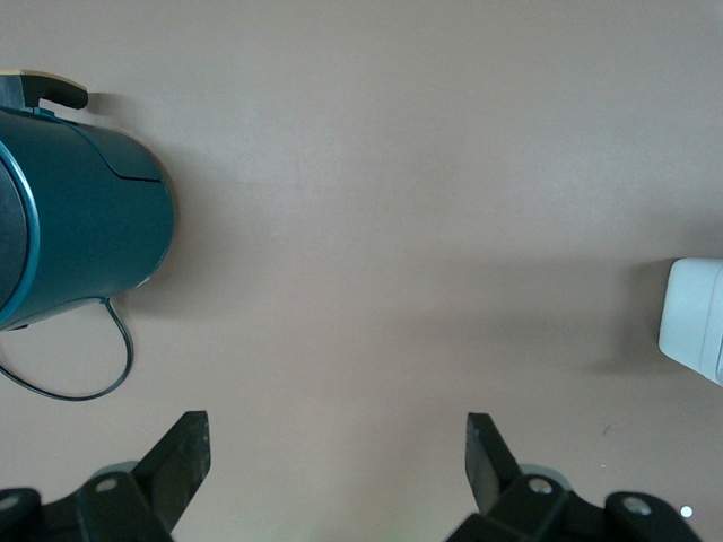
Query: which of the spot at pixel 350,57 and the spot at pixel 133,487 does the camera see from farther away
Result: spot at pixel 350,57
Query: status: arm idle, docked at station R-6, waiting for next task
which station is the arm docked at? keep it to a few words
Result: station R-6
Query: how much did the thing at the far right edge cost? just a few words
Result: can't tell from the photo
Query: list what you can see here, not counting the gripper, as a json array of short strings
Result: ["teal rounded object with a black handle and a dark cord", "white rounded object", "plain light surface"]
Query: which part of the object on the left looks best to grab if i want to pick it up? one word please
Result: handle
Query: what is distance of the table at 337,435 to the camera
Report lengths in centimeters. Digits only.
Result: 65.6
